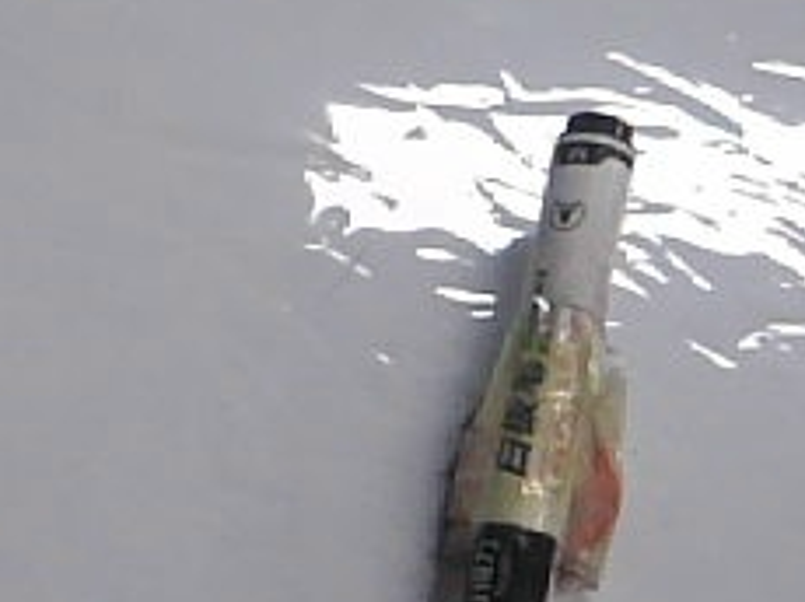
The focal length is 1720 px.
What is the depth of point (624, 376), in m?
0.319
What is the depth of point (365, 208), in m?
0.333
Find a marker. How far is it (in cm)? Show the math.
Pixel: (537, 467)
Edges: (457, 475), (614, 483)
Apparent size = sqrt((614 - 457)^2 + (483 - 475)^2) = 157 px
True size ≈ 2.8 cm
Depth = focal length * true size / apparent size = 1720 * 2.8 / 157 = 30.7 cm
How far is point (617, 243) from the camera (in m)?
0.309
